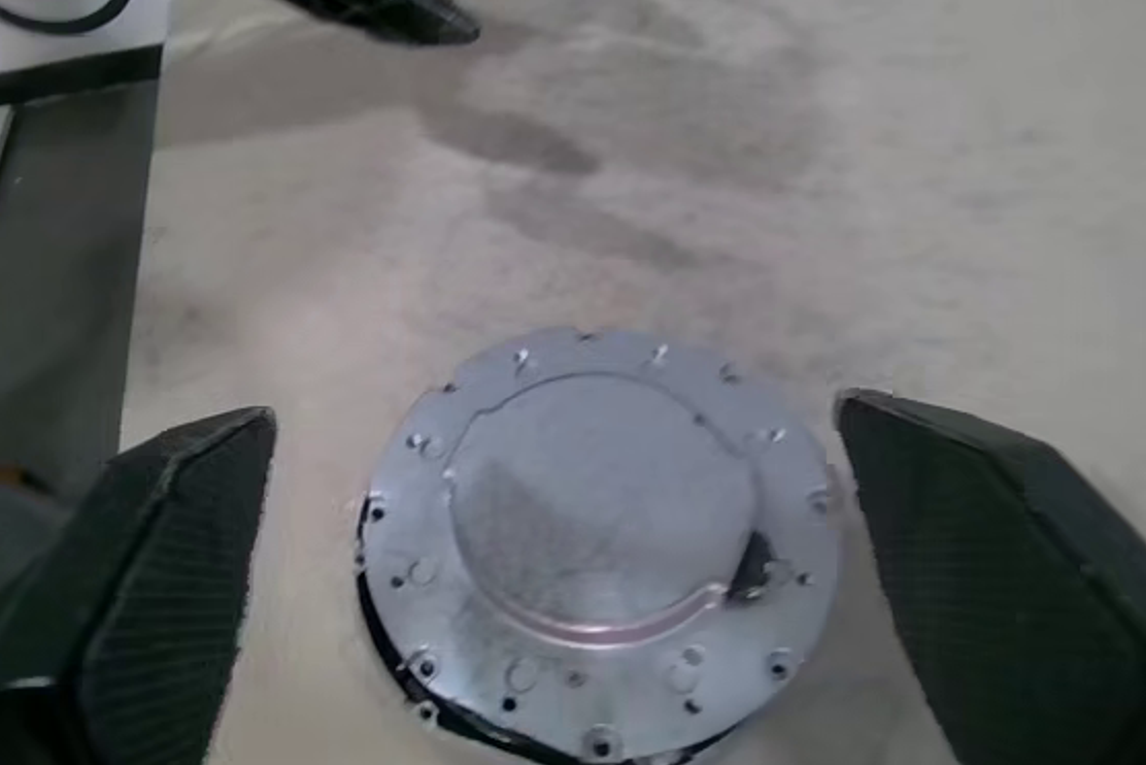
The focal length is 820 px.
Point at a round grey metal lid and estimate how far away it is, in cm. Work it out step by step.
Position in the image: (600, 549)
Opposite edges: (380, 467), (824, 615)
Apparent size = sqrt((824 - 380)^2 + (615 - 467)^2) = 468 px
True size ≈ 8.2 cm
Depth = focal length * true size / apparent size = 820 * 8.2 / 468 = 14.4 cm
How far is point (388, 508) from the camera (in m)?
0.149
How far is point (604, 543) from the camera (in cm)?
13.9
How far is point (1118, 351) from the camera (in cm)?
21.3
